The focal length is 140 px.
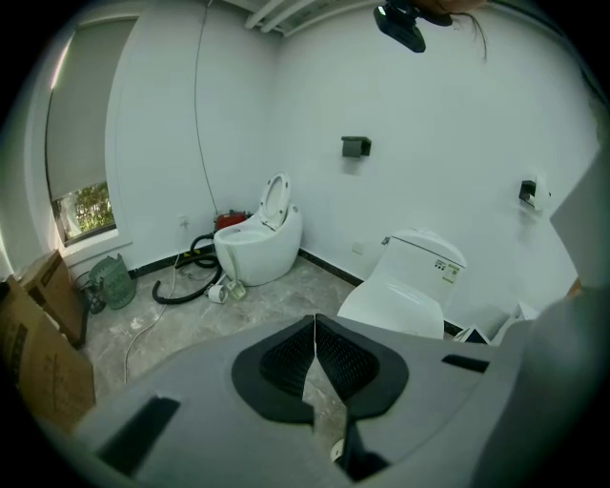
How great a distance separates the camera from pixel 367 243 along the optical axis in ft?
3.348

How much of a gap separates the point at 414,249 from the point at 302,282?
0.854m

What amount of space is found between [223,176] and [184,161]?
0.387 meters

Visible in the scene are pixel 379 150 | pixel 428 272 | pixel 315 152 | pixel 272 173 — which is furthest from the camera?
pixel 272 173

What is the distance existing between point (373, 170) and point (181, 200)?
1570 mm

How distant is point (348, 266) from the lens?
118.5 centimetres

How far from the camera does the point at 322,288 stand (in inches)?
44.55

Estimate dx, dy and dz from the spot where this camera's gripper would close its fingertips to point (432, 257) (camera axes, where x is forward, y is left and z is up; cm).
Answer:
(40.0, -52.5, -0.7)

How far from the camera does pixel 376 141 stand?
2.495 ft

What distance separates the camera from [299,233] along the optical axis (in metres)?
1.103

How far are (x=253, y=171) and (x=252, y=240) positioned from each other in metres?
0.942

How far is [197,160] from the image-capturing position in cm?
97.7

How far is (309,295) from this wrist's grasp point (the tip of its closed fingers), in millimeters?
988

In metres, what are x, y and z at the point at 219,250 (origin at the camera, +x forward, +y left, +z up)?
(0.836, 0.572, -0.040)

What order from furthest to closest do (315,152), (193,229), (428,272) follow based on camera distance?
(193,229) > (315,152) > (428,272)

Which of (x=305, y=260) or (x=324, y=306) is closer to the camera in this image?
(x=324, y=306)

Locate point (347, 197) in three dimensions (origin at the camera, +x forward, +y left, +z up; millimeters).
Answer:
(1017, -284, 342)

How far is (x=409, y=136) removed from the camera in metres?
0.625

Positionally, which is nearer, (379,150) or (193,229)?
(379,150)

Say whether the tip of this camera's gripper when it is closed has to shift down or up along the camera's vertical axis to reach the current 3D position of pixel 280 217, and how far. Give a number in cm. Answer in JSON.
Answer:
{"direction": "up", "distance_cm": 23.0}

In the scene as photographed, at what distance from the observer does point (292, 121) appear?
3.563 feet

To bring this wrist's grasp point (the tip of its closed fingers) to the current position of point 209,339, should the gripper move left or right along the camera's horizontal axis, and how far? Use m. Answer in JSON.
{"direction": "left", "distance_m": 0.562}

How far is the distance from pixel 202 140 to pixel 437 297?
193.7 centimetres

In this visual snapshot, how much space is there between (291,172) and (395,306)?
131.7 cm

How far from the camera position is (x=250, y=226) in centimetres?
113.4

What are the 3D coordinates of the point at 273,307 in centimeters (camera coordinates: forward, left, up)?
(90.8, 24.1, -42.8)

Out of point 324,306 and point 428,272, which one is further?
point 324,306
